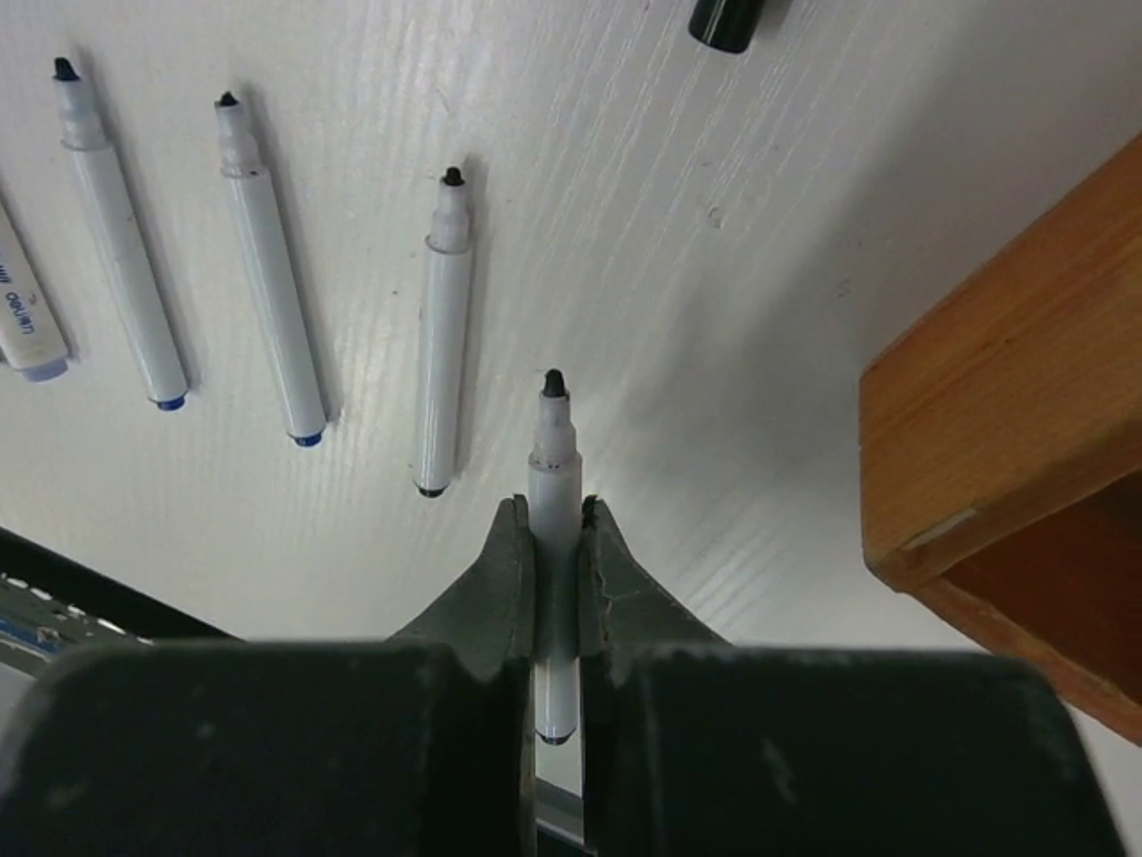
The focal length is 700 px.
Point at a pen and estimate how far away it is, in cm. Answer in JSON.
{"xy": [97, 168], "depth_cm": 14.1}
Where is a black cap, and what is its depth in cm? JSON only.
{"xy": [723, 25], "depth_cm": 9.1}
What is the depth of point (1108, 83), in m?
0.09
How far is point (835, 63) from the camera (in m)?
0.10
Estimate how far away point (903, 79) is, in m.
0.10
